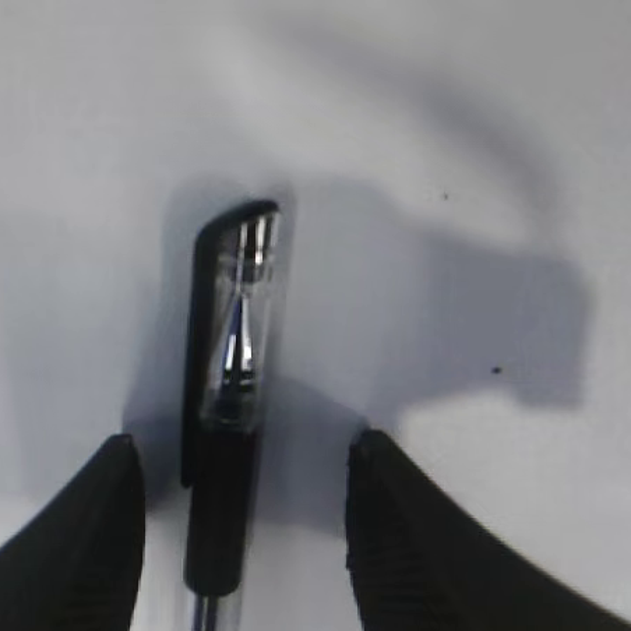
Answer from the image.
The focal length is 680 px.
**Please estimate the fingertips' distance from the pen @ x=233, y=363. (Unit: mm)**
19mm

